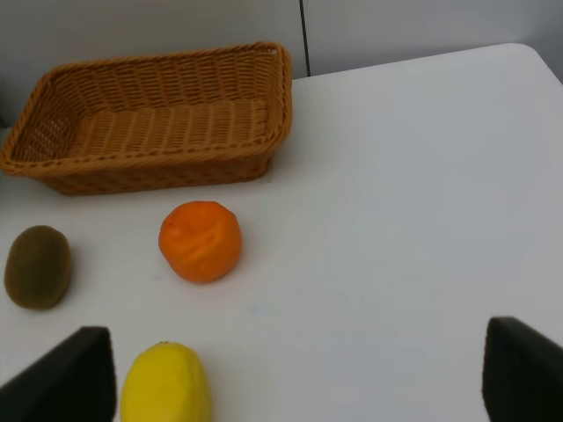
Seen from the camera, the spot at pixel column 346, row 258 lies at a depth of 479 millimetres.
Seen from the camera, the spot at pixel column 85, row 189 lies at a depth of 560 millimetres.
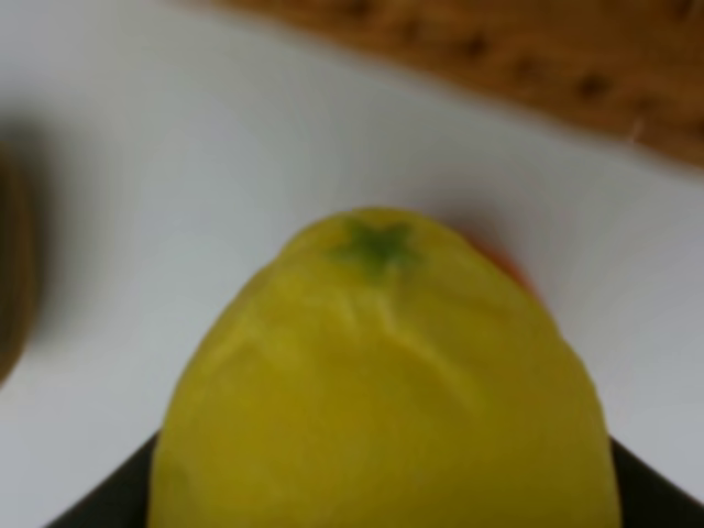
Seen from the camera, the spot at pixel column 89, row 513 lies at a depth of 101 millimetres.
Seen from the camera, the spot at pixel column 110, row 341 lies at a depth of 252 millimetres.
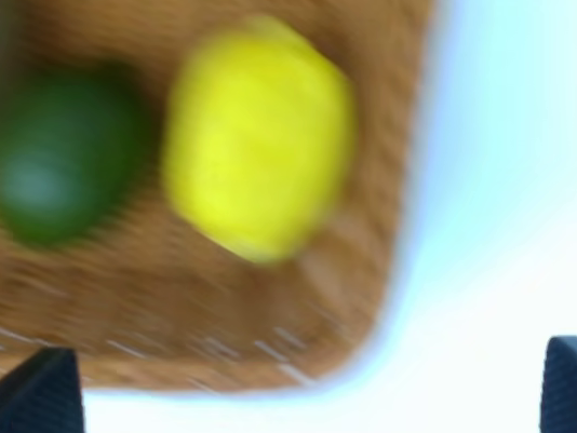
Seen from the camera, the spot at pixel column 494, row 102 lies at a depth of 329 millimetres.
Seen from the camera, the spot at pixel column 219, row 120 lies at a depth of 260 millimetres.
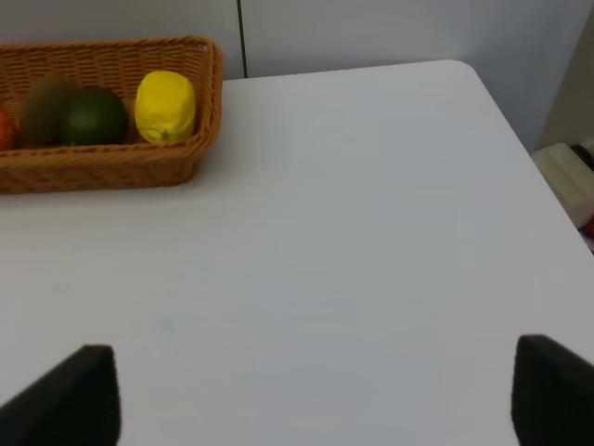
Seen from the camera, the spot at pixel column 504, row 406 lies at a depth of 406 millimetres.
Seen from the camera, the spot at pixel column 259, row 22 lies at a depth of 683 millimetres.
